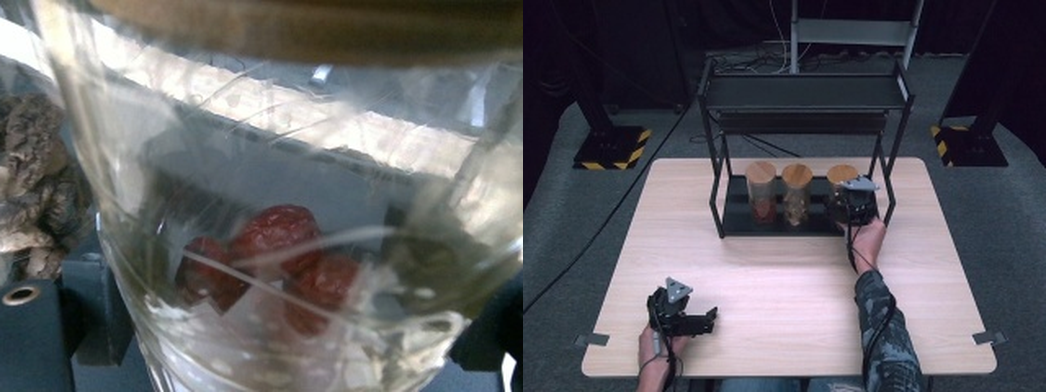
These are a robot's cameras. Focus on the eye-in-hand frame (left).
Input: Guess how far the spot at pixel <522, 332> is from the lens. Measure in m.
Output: 0.068
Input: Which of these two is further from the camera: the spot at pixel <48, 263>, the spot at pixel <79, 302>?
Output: spot at pixel <48, 263>
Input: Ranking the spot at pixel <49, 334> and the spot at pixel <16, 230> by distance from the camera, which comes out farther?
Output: spot at pixel <16, 230>
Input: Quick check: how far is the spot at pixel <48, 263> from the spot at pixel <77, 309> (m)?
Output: 0.061
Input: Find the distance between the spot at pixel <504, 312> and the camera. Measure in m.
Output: 0.072
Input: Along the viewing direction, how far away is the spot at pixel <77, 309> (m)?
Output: 0.067
